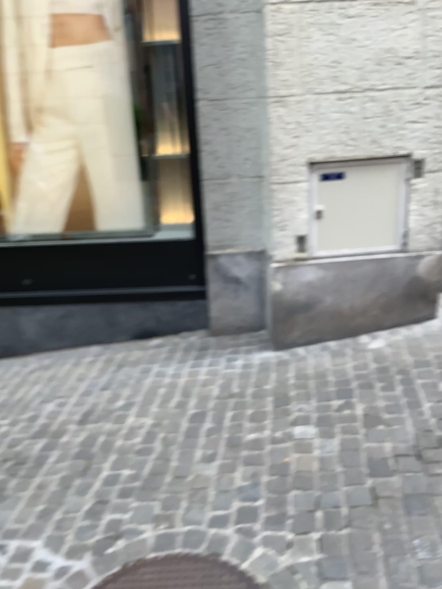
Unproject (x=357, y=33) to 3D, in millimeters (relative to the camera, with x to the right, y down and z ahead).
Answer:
(689, -1324, 2673)

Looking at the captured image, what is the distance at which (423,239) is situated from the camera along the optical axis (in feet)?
9.94

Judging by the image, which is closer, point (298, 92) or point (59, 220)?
point (298, 92)

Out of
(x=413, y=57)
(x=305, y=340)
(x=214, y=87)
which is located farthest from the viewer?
(x=305, y=340)

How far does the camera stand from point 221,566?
1.80 metres

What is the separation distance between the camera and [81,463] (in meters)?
2.43

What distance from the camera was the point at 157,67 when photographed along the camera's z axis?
343 centimetres

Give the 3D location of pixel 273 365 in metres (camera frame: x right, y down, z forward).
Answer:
(0.30, 0.40, 3.02)

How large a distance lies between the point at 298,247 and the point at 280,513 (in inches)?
59.3

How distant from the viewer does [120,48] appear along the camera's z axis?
3209 mm

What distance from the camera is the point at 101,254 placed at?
11.6 ft

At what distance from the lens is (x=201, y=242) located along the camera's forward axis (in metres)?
3.42

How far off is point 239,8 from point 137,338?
213 cm

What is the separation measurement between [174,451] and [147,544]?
0.53m

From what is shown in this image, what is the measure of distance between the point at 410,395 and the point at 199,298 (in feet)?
5.09

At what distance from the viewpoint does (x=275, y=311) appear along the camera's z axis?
3.13 metres

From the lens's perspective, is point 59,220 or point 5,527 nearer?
point 5,527

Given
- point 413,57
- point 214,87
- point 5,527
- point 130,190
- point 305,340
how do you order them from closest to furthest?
point 5,527 → point 413,57 → point 214,87 → point 305,340 → point 130,190

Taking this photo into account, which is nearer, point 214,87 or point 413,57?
point 413,57

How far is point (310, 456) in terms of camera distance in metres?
2.22

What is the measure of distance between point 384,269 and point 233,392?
112 centimetres

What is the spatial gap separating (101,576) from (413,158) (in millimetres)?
2480

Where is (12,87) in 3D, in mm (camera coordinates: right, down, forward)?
(-1300, -1292, 3272)
